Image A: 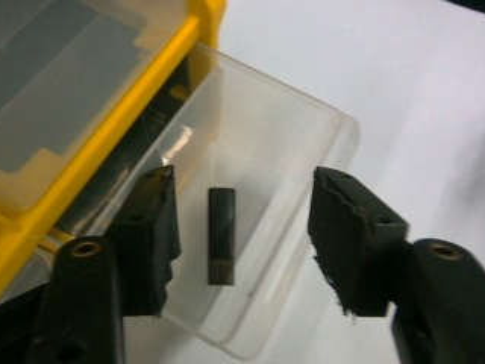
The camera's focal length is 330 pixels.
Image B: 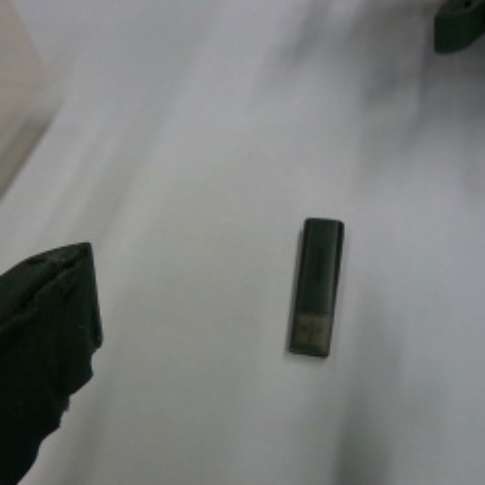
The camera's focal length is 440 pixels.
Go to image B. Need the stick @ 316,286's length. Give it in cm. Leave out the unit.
6.2
